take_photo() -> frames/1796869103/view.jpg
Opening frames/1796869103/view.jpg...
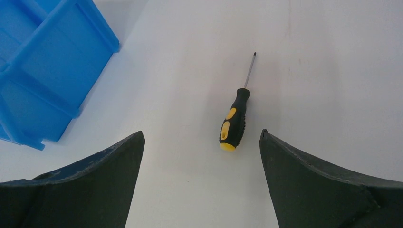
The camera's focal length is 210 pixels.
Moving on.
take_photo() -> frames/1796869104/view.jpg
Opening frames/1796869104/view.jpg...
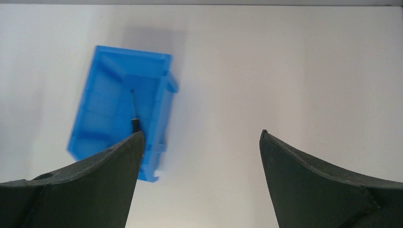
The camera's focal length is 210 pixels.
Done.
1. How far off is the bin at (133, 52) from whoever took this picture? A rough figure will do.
about 380 millimeters
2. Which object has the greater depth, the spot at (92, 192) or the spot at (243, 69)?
the spot at (243, 69)
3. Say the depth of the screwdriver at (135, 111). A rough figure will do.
about 476 millimeters
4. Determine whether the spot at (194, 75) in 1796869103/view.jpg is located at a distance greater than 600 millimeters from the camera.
no
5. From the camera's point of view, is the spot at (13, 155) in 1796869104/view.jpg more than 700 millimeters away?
no
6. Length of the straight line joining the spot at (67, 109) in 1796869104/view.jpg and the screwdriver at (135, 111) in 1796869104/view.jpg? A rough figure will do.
about 170 millimeters
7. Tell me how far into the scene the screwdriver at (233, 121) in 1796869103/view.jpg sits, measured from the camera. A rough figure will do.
about 234 millimeters
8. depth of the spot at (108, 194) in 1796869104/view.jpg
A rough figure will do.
about 93 millimeters
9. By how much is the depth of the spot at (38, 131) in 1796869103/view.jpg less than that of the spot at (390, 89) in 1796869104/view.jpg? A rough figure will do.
180 millimeters
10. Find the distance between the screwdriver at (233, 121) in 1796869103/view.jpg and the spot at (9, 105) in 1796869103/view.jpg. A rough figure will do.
about 255 millimeters
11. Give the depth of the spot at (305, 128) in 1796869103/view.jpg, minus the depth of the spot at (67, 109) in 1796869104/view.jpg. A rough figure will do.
-254 millimeters
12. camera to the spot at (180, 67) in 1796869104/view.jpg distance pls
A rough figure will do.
about 489 millimeters
